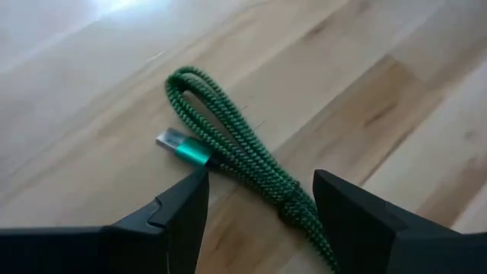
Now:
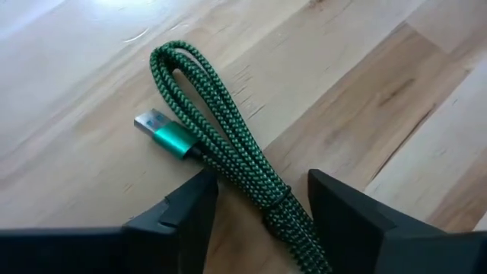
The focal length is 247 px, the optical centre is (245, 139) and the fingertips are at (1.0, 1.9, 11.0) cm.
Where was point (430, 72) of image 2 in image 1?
[409, 99]
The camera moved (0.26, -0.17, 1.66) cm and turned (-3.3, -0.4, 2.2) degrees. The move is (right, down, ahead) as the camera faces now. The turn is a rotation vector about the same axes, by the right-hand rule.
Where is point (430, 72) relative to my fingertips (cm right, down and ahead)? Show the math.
Match in image 1: (409, 99)
Lens distortion: small
Without the rotation = (409, 99) rotated by (3.3, 0.4, -2.2) degrees = (412, 78)
Parallax in x = 412 - 430 = -18 px
Pixels from centre = 412 - 245 = 167 px
Depth = (focal length * move right - pixels from centre * move ahead) / parallax = (247 * 0.26 - 167 * 1.66) / (-18) = (64.22 - 277.22) / (-18) = -213 / (-18) = 11.8 cm
Right of the camera: about 9.0 cm
Down from the camera: about -3.2 cm
From the fingertips = (right, down, depth) - fingertips = (9.0, -3.2, 11.8) - (1.0, 1.9, 11.0) = (8.0, -5.1, 0.8) cm
Between the fingers? no
